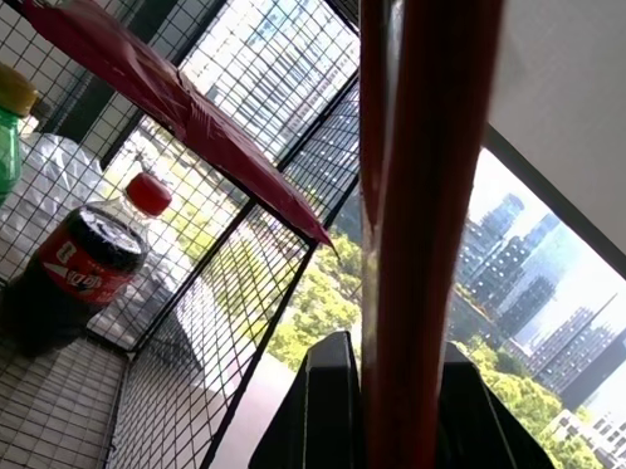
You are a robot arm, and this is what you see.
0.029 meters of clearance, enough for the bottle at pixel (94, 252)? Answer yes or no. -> No.
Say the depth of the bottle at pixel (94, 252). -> 0.325 meters.
